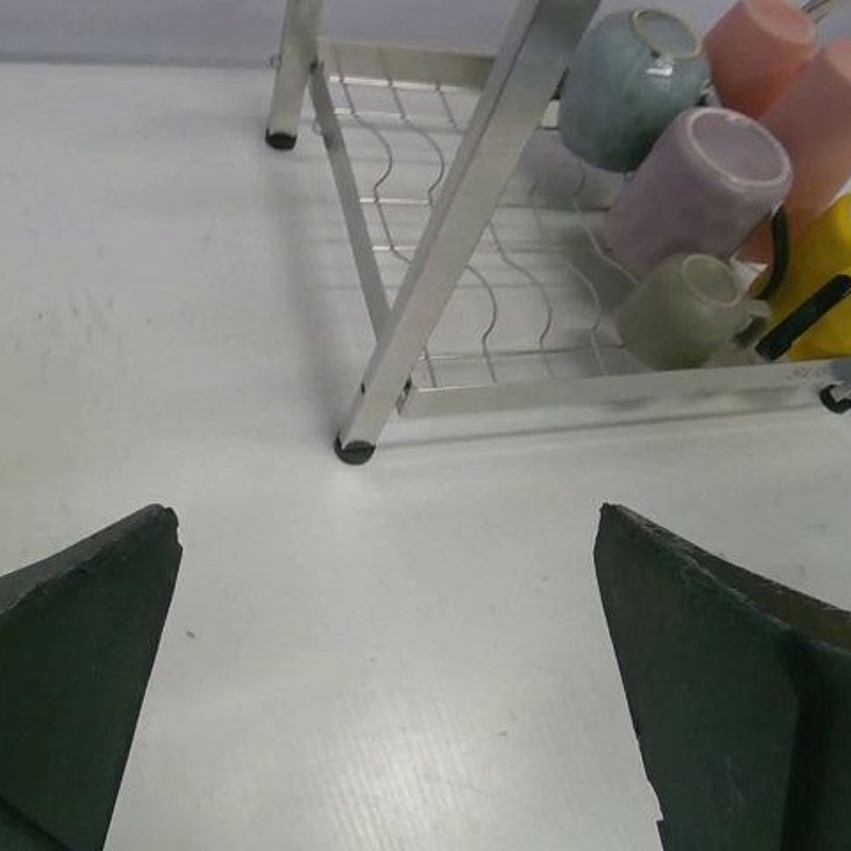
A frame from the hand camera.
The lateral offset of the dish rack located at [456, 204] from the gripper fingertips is 0.023 m right.
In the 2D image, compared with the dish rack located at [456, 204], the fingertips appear lower.
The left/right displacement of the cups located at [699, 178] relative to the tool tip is 0.180 m right.
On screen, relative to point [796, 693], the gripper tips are higher.
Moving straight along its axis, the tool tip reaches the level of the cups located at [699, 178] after 0.298 m.
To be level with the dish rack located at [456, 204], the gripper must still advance 0.144 m.
